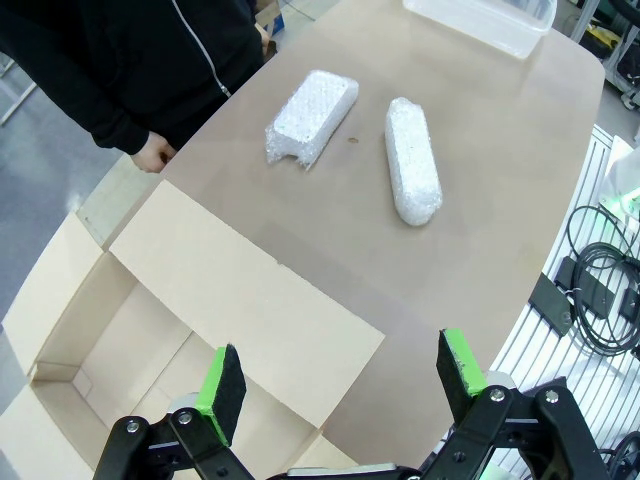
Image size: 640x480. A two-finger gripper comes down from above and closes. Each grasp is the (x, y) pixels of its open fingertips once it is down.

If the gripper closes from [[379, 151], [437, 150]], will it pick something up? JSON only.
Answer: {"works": true}

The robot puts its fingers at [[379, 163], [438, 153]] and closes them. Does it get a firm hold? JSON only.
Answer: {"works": true}

